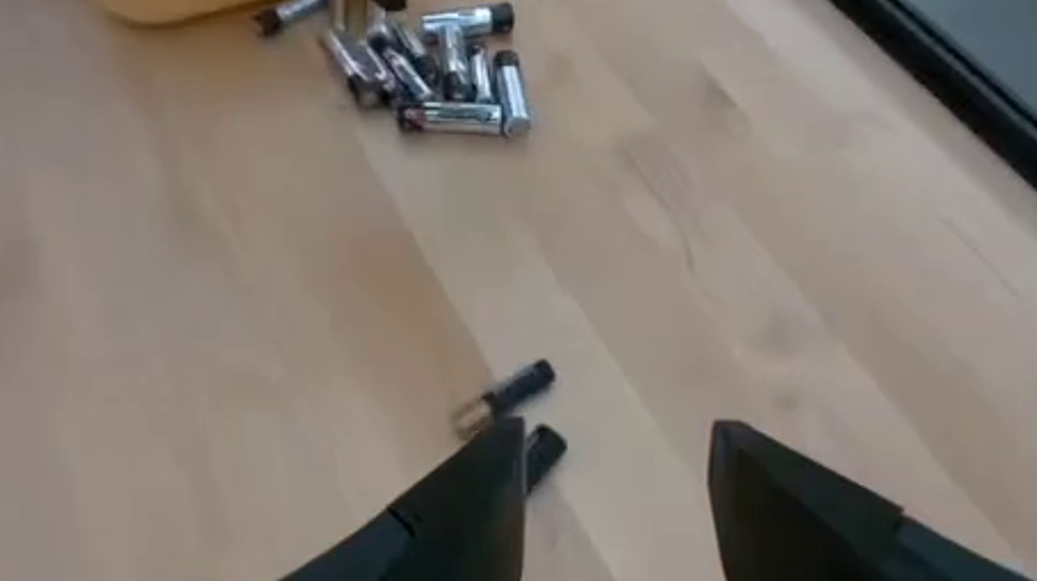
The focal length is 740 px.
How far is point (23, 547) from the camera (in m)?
0.228
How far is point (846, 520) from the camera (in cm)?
7.3
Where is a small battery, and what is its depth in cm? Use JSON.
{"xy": [486, 19], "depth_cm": 37.2}
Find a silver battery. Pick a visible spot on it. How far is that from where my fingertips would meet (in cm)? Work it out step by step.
Where the fingertips would meet: at (623, 442), depth ≈ 10.9 cm
Silver battery: at (436, 117), depth ≈ 33.7 cm
Ahead = object depth − fingertip depth = 33.7 − 10.9 = 22.8 cm
Right of the fingertips ≈ -6.3 cm
Down from the fingertips ≈ -11.0 cm
Total distance = √(ahead² + right² + down²) = √(22.8² + (-6.3)² + (-11.0)²) = 26.1 cm
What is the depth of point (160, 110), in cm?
32.7
